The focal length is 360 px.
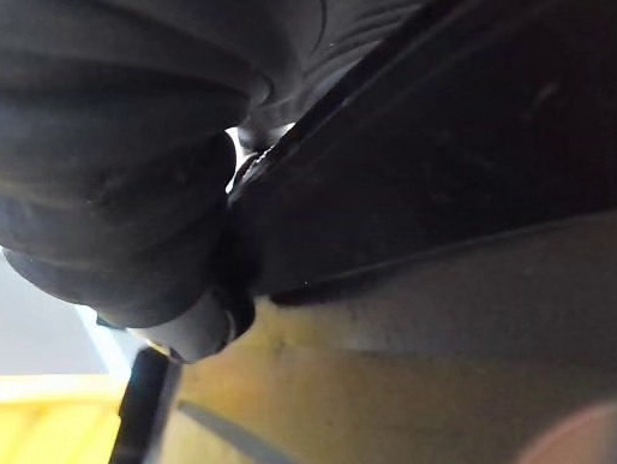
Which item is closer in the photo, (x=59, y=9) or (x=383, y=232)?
(x=59, y=9)

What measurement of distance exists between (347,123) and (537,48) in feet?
0.08

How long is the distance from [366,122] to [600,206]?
28mm

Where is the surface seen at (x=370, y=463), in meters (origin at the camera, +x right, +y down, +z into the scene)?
(0.012, 0.045, 0.069)

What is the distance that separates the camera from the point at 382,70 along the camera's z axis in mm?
49

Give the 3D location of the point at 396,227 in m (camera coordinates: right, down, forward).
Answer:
(0.014, -0.001, 0.060)

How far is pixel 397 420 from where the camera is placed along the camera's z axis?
0.206ft

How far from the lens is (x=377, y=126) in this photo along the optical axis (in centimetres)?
5.3

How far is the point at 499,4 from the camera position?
3.9cm

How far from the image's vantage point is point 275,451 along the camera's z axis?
0.334 ft

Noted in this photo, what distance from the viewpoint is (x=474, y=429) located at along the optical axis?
51 mm

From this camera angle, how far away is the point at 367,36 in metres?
0.07

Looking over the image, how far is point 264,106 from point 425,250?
0.04 metres

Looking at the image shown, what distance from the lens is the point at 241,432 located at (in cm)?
11.7

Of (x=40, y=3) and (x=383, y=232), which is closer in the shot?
(x=40, y=3)

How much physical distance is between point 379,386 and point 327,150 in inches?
1.73

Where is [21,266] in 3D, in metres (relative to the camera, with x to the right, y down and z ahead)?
(-0.052, 0.006, 0.061)

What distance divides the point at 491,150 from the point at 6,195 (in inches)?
2.68

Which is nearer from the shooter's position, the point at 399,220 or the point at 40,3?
the point at 40,3

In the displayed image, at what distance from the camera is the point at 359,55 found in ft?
0.25

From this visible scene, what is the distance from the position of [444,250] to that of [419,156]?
0.047 feet
